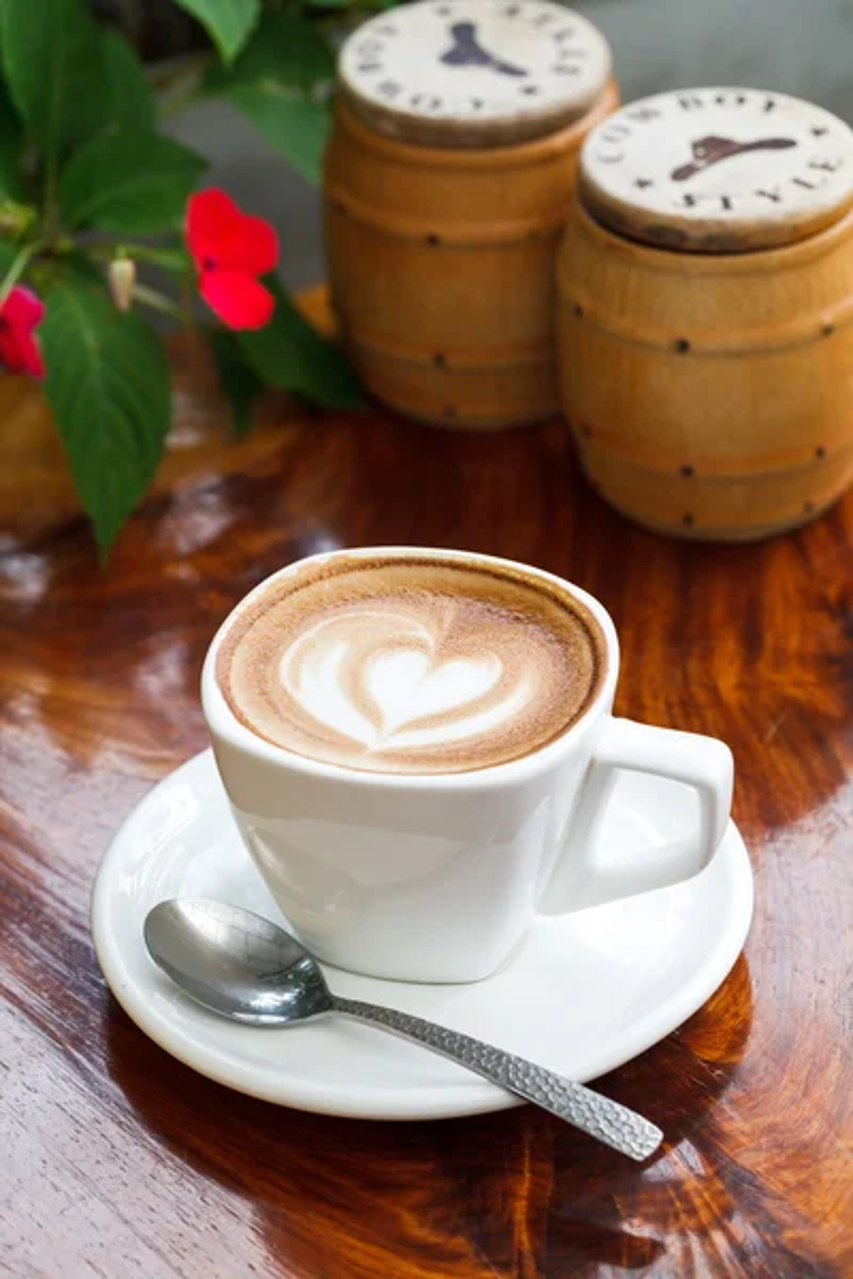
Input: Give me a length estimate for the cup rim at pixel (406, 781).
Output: Somewhere around 9.0 centimetres.
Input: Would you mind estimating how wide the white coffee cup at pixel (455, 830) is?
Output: 9.4 centimetres, roughly.
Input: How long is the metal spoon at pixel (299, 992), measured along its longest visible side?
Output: That's around 12.7 centimetres.
